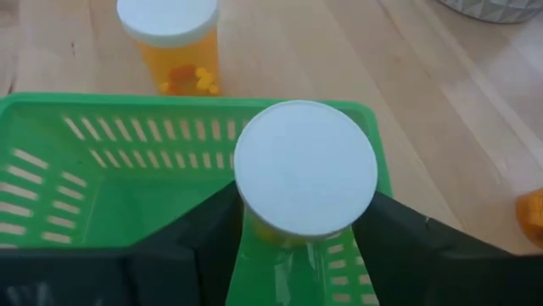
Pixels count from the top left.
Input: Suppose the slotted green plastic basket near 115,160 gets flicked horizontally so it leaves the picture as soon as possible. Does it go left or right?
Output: left
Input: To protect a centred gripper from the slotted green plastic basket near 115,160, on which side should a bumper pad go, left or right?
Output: left
